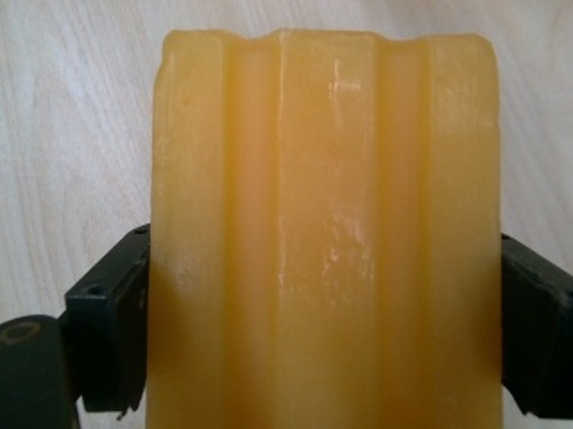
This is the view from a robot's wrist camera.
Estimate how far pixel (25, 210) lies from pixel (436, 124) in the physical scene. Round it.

The distance separating pixel (436, 124) and pixel (25, 210) is roughly 5in.

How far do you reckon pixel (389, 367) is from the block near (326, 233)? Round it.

The actual distance between pixel (389, 367) and the block near (326, 233) is close to 1in.

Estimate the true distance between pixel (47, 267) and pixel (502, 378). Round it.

In the real scene, pixel (47, 267) and pixel (502, 378) are separated by 5in, point to point.

